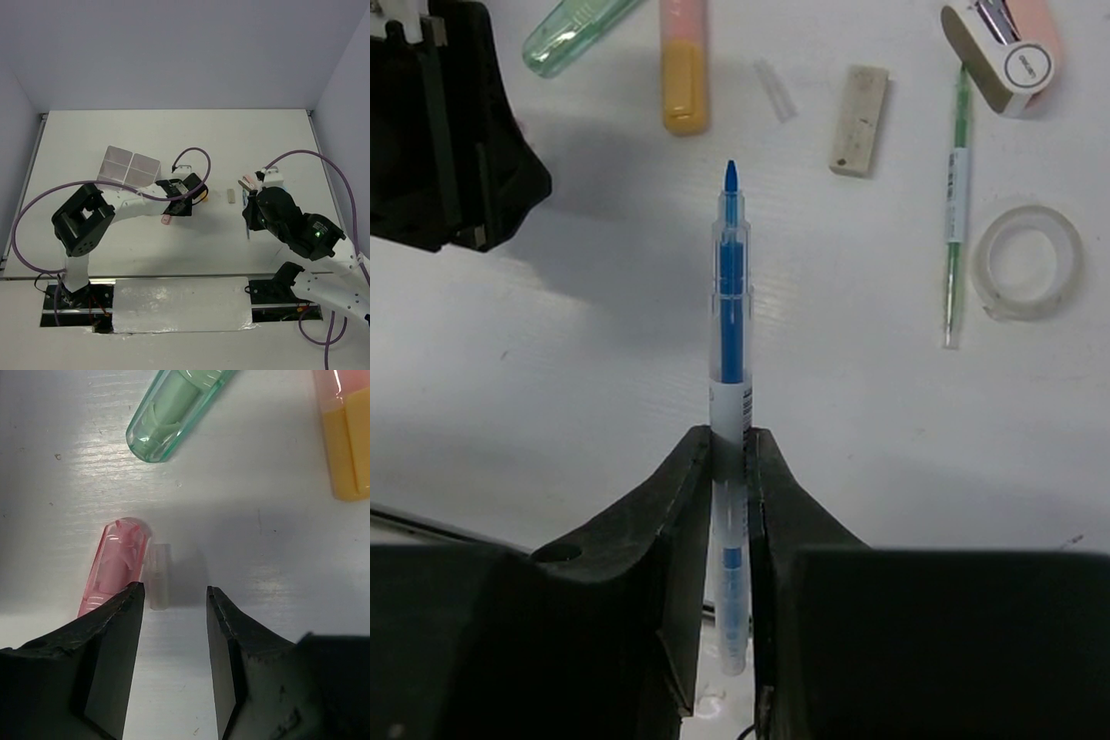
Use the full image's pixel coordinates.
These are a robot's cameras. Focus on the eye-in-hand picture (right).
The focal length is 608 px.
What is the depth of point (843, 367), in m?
0.32
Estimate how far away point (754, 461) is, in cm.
11.6
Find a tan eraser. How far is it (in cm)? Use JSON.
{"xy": [857, 119], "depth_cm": 31.1}
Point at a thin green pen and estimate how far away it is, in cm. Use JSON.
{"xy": [957, 201], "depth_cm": 30.8}
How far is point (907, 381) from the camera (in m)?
0.32
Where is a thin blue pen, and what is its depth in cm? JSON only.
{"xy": [731, 293], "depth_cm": 13.0}
